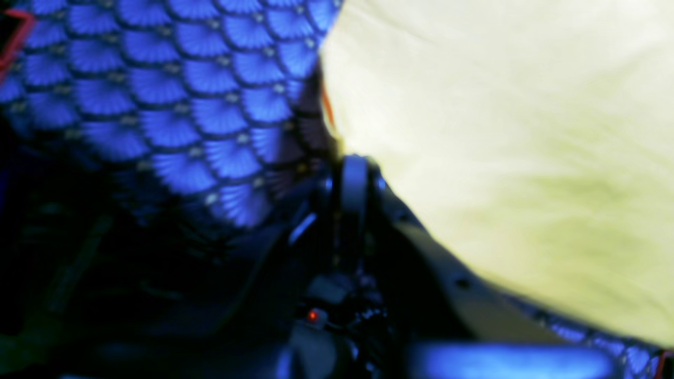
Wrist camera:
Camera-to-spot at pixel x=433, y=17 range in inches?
About 8.2 inches
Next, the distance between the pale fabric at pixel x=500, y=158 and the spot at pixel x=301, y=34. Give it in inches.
About 6.3 inches
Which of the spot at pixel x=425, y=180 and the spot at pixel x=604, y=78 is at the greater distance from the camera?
The spot at pixel x=604, y=78
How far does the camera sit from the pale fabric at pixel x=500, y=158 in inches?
About 7.4 inches
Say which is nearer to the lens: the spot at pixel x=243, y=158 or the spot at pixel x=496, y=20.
The spot at pixel x=243, y=158
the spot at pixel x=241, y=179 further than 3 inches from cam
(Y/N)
Y
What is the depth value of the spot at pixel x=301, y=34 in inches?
About 7.8 inches
